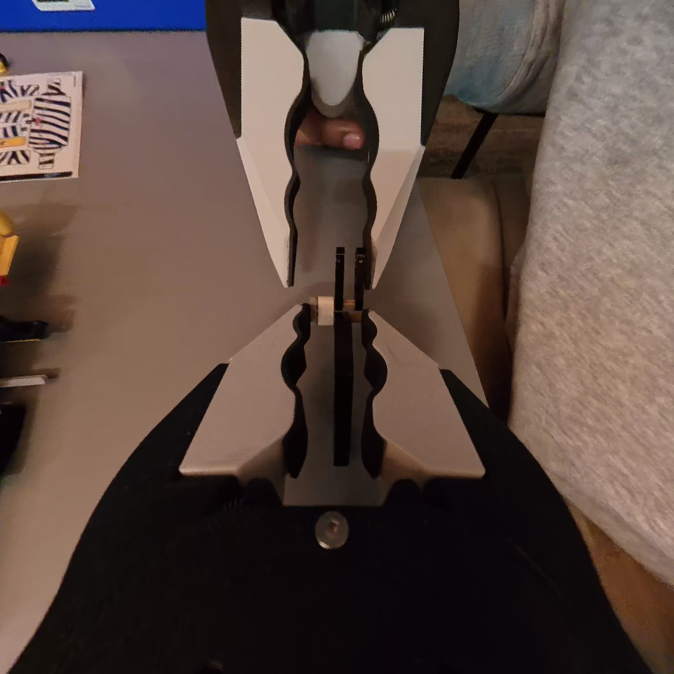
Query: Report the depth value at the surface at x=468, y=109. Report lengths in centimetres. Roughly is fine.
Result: 133
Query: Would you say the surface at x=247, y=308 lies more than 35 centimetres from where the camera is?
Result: no
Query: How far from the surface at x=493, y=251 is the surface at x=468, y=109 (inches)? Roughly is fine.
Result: 61
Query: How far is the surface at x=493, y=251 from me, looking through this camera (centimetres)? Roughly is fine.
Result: 24
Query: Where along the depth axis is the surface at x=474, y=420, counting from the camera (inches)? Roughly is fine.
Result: 3
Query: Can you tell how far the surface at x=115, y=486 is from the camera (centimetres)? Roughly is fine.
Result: 6
